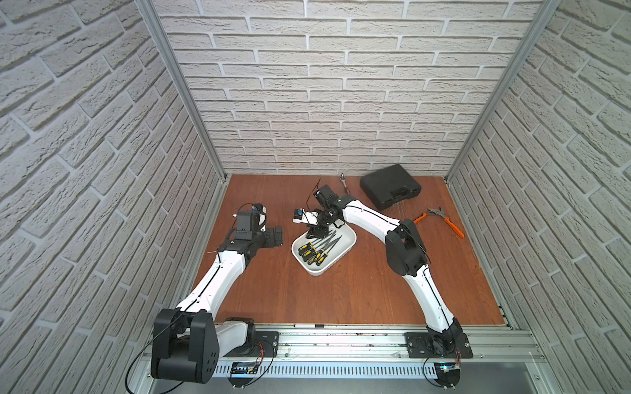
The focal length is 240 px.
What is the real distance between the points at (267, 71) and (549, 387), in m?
1.360
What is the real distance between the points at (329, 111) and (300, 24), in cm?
31.7
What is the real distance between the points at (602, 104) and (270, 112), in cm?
100.1
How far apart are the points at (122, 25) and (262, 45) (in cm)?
37.4
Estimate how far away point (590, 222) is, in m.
0.601
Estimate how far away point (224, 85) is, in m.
0.906
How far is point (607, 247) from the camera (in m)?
0.564
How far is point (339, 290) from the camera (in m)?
0.873
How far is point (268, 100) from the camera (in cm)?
95.4
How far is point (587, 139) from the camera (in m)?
0.604
